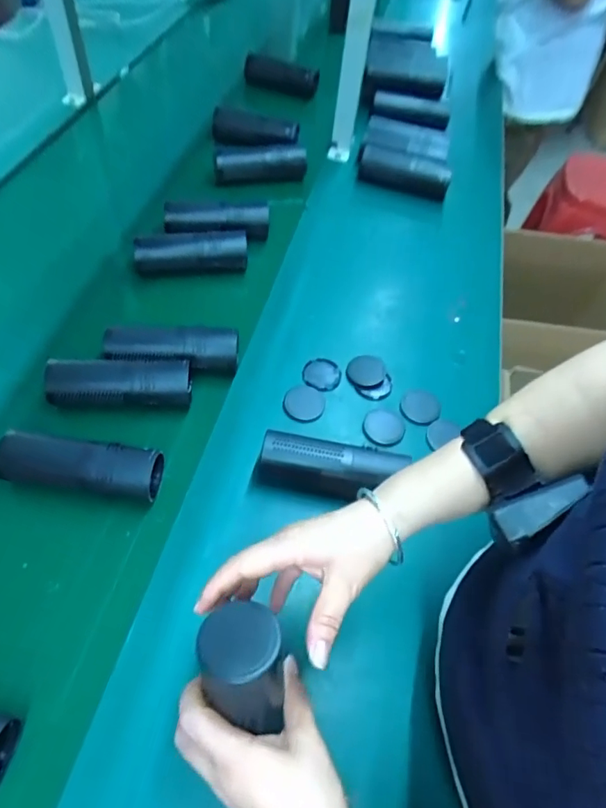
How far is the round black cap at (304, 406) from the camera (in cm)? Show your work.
Edge pixels: (282, 403), (325, 403)
Physical span ≈ 5.3 cm
Span in pixels = 325 - 282 = 43 px
Focal length ≈ 510 px
Depth = focal length × physical span / span in pixels = 510 × 5.3 / 43 = 62.9 cm
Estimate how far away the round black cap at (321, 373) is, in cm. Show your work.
Edge pixels: (302, 375), (341, 375)
Physical span ≈ 5.1 cm
Span in pixels = 341 - 302 = 39 px
Depth = focal length × physical span / span in pixels = 510 × 5.1 / 39 = 66.7 cm
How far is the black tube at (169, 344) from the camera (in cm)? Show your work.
Edge pixels: (103, 341), (238, 352)
Physical span ≈ 17.0 cm
Span in pixels = √((238 - 103)² + (352 - 341)²) = 135 px
Depth = focal length × physical span / span in pixels = 510 × 17.0 / 135 = 64.2 cm
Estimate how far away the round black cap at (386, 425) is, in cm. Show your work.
Edge pixels: (362, 427), (405, 427)
Physical span ≈ 5.3 cm
Span in pixels = 405 - 362 = 43 px
Depth = focal length × physical span / span in pixels = 510 × 5.3 / 43 = 62.9 cm
